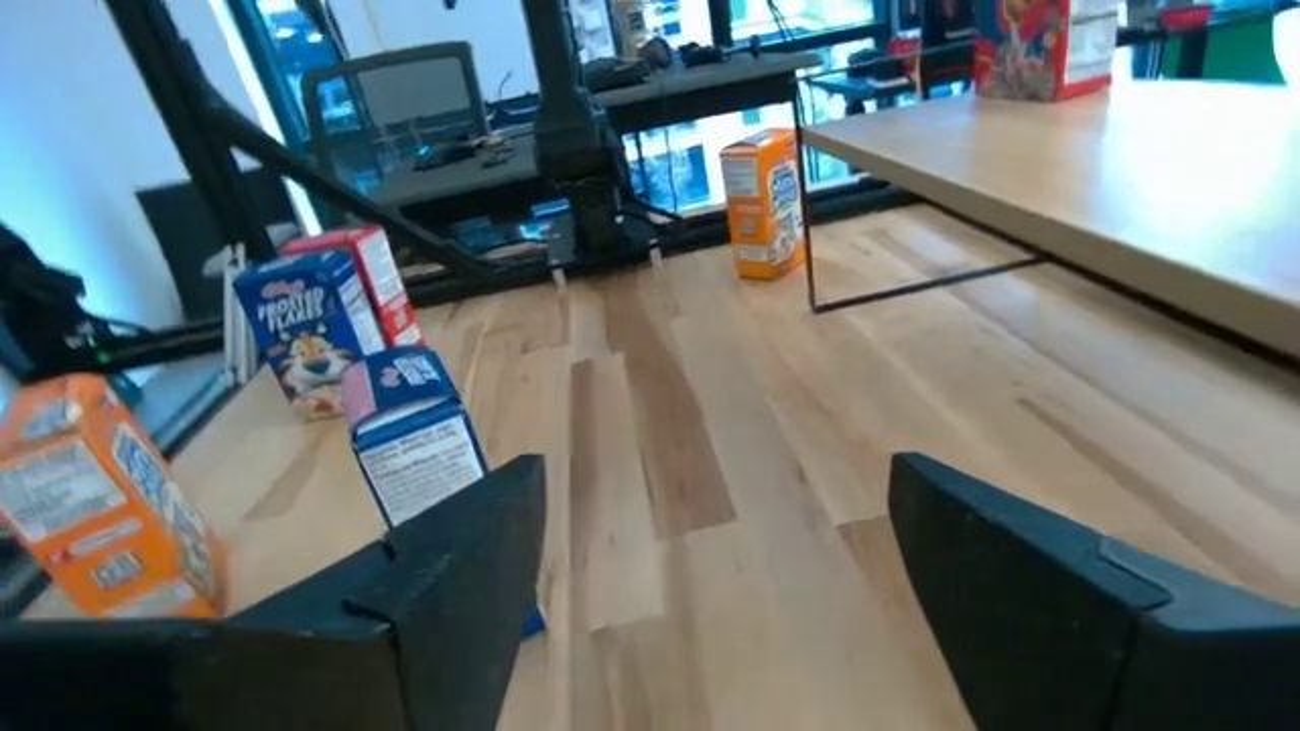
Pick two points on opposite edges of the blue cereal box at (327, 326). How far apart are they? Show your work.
Physical size ~ 8.7 cm
Opposite edges: (262, 355), (371, 308)
Size in the image = sqrt((371 - 262)**2 + (355 - 308)**2) = 119 px
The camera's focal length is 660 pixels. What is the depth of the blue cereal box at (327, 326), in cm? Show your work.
Distance = focal length * physical size / size in the image = 660 * 8.7 / 119 = 48.3 cm
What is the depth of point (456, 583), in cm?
7.2
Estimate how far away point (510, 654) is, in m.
0.09
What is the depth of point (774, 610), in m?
0.28
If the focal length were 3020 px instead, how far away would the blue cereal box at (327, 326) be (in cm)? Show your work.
Distance = focal length * physical size / size in the image = 3020 * 8.7 / 119 = 220.8 cm
